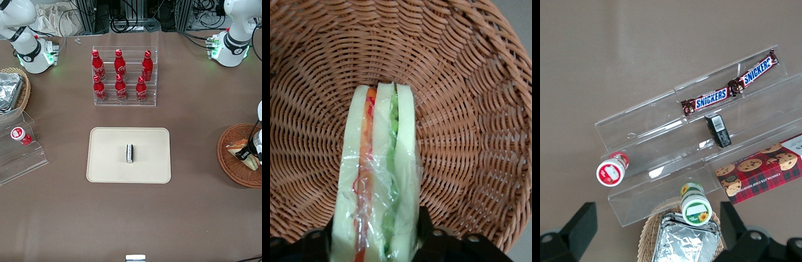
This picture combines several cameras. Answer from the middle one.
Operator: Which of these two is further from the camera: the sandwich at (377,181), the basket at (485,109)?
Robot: the basket
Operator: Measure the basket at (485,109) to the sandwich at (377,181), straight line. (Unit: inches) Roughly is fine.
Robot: approximately 4 inches
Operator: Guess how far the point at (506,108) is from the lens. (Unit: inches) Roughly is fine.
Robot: approximately 6 inches
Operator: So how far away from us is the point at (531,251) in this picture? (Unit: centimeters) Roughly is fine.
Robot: approximately 23 centimeters
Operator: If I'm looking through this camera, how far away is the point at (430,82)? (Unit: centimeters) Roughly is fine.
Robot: approximately 19 centimeters
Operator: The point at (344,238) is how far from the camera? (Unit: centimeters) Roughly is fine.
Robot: approximately 12 centimeters
